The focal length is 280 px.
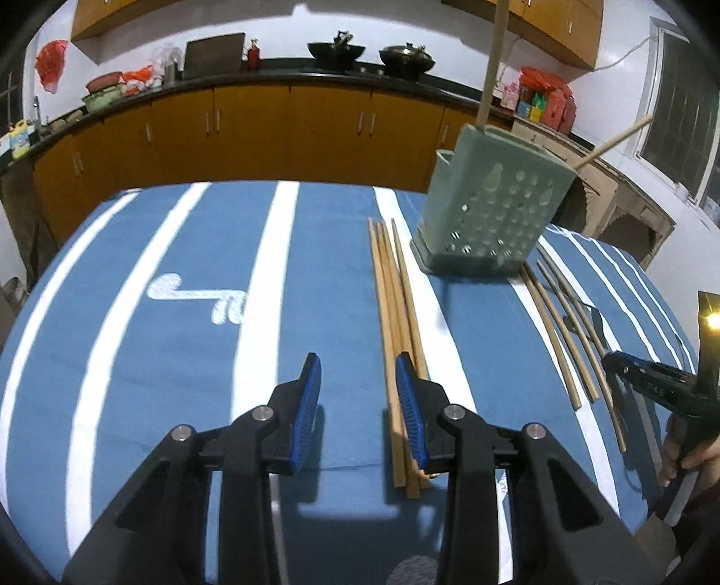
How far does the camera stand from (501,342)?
216 millimetres

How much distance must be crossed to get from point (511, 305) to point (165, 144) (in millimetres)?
1645

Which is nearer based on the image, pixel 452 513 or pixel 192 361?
pixel 452 513

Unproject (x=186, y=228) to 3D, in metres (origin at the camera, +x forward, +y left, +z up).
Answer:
(0.260, 0.194, 0.073)

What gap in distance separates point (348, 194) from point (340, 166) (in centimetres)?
112.6

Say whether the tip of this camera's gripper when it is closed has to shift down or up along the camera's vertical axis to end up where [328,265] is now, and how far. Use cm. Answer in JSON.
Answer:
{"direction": "up", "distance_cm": 6.1}

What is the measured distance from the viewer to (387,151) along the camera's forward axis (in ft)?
4.25

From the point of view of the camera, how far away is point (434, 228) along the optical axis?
0.792ft

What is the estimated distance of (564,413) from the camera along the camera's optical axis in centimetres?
16.9

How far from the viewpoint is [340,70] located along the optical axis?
1.11 metres

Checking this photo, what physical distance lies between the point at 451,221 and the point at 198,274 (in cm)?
22.7

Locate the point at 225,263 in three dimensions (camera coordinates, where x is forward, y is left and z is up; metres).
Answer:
(0.232, 0.123, 0.027)

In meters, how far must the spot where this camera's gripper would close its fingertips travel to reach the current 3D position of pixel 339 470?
0.07

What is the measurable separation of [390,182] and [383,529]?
153.3cm

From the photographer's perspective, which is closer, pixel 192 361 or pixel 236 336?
pixel 192 361

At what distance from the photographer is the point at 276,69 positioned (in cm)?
117.9

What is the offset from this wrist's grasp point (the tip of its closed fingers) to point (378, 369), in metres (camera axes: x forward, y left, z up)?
(0.054, -0.013, -0.017)

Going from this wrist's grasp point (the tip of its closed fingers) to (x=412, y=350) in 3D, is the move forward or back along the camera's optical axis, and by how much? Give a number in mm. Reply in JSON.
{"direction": "forward", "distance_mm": 68}

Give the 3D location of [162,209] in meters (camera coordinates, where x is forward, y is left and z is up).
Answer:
(0.281, 0.257, 0.109)

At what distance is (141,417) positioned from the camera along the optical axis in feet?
0.41

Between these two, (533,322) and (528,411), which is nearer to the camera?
(528,411)

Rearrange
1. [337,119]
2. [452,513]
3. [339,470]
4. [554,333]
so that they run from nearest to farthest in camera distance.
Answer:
[452,513] → [339,470] → [554,333] → [337,119]

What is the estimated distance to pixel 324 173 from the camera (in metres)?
1.36

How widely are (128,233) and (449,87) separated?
79.75 inches

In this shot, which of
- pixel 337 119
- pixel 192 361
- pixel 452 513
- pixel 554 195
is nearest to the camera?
pixel 452 513

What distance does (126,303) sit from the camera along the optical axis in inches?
7.04

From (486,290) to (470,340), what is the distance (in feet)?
0.24
